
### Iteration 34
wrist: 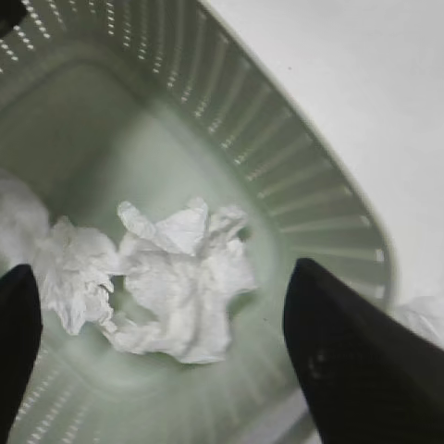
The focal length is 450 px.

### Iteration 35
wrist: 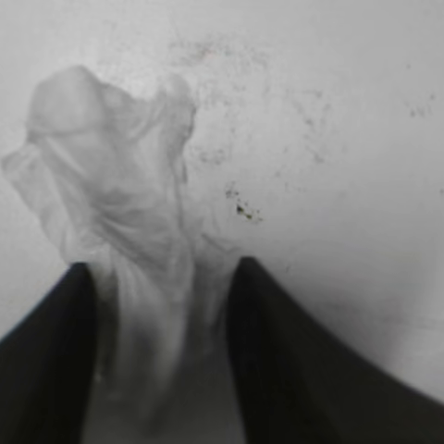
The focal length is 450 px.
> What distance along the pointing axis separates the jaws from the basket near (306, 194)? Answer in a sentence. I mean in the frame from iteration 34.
That'd be 131 millimetres.
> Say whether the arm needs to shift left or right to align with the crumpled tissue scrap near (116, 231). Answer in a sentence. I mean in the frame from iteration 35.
I'd say left.
